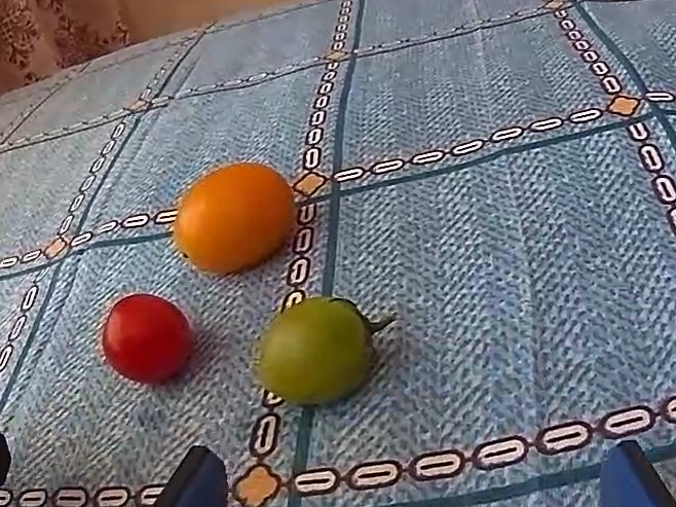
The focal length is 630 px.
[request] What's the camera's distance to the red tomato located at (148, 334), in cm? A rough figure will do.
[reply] The red tomato located at (148, 334) sits about 18 centimetres away.
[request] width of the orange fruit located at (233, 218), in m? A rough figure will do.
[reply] About 0.04 metres.
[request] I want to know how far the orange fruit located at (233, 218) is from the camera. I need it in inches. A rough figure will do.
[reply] Looks like 8 inches.
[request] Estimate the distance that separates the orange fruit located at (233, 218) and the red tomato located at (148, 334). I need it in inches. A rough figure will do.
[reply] Approximately 2 inches.
